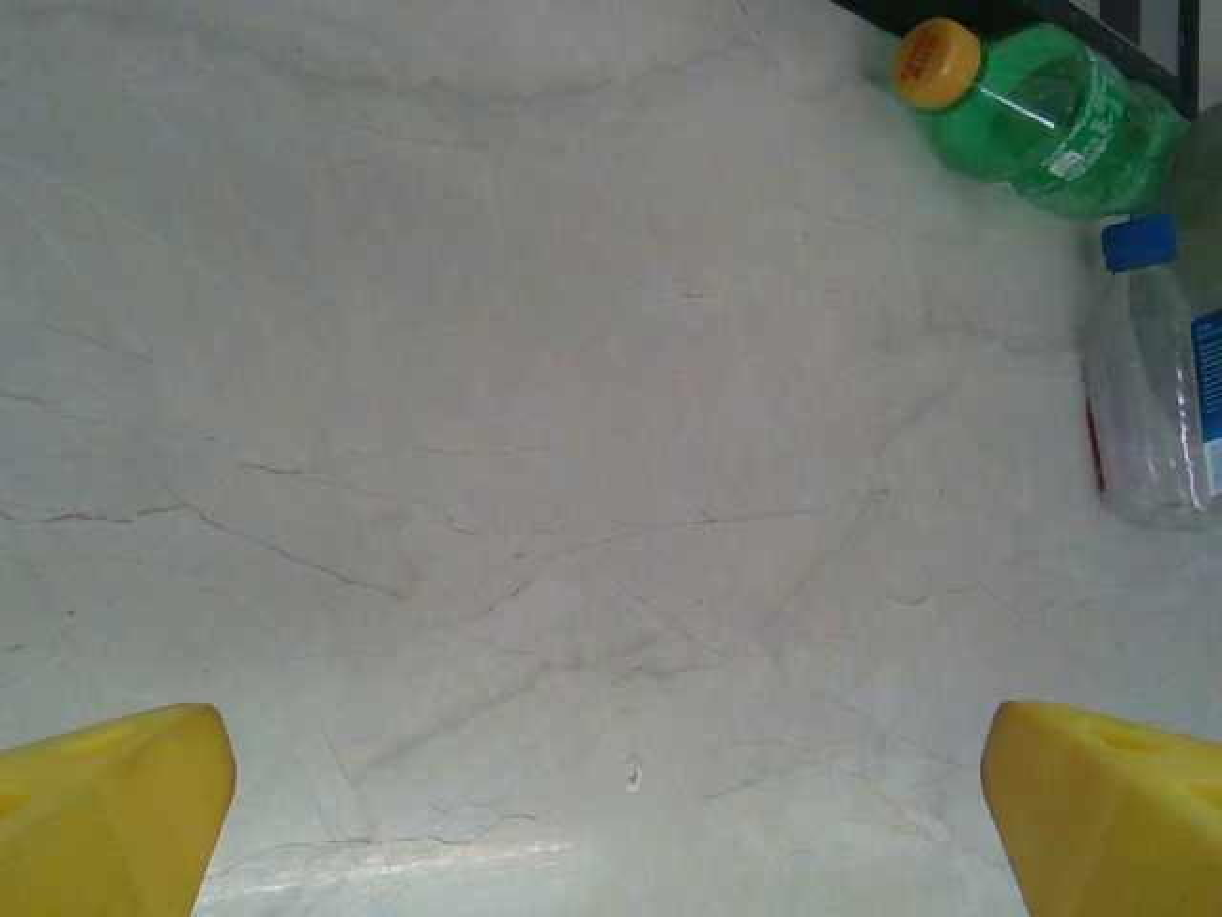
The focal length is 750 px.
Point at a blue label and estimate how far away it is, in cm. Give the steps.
Position in the image: (1207, 329)
Opposite edges: (1206, 316), (1206, 442)
Apparent span = 442 - 316 = 126 px
Actual span ≈ 6.4 cm
Distance from the camera = focal length × actual span / apparent span = 750 × 6.4 / 126 = 38.1 cm
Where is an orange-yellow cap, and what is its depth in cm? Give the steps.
Position in the image: (940, 56)
Opposite edges: (900, 47), (971, 83)
Apparent span = √((971 - 900)² + (83 - 47)²) = 80 px
Actual span ≈ 3.1 cm
Distance from the camera = focal length × actual span / apparent span = 750 × 3.1 / 80 = 29.1 cm
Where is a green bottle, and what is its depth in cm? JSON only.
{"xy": [1033, 113], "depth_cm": 29.4}
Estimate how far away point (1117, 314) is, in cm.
40.6
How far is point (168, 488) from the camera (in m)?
0.181
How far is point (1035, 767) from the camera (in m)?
0.083
